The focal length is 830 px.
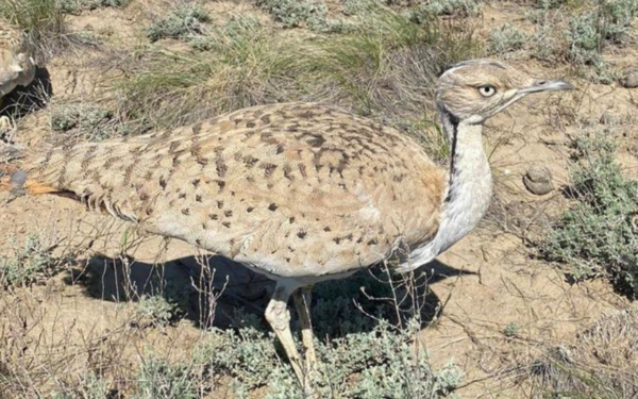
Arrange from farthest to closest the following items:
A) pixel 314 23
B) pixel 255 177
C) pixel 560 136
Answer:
pixel 314 23 → pixel 560 136 → pixel 255 177

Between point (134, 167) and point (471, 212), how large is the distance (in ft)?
4.95

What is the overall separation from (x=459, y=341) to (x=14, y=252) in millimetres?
2465

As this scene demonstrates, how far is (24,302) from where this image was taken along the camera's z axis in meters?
4.23

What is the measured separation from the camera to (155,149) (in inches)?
147

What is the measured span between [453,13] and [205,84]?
96.5 inches

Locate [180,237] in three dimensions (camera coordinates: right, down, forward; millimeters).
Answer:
(-600, 166, 3592)

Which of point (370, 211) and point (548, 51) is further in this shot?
point (548, 51)

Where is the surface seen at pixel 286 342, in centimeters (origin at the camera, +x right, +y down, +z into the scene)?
(-15, 68, 395)

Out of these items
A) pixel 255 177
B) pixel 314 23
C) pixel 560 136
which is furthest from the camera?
pixel 314 23

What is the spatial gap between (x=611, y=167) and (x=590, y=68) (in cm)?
154

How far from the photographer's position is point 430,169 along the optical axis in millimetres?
3771

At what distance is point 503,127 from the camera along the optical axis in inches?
227

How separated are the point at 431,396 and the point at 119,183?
1.64 m

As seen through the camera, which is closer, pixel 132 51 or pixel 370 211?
pixel 370 211

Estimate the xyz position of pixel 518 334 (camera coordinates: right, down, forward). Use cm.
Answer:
(101, 69, 421)

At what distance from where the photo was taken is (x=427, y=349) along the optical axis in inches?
164

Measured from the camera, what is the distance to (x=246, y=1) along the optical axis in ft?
23.5

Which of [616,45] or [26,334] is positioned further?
[616,45]

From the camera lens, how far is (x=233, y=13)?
696cm

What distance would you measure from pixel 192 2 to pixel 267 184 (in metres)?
4.02

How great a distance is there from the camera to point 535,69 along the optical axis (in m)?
6.38

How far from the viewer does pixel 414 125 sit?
18.1ft
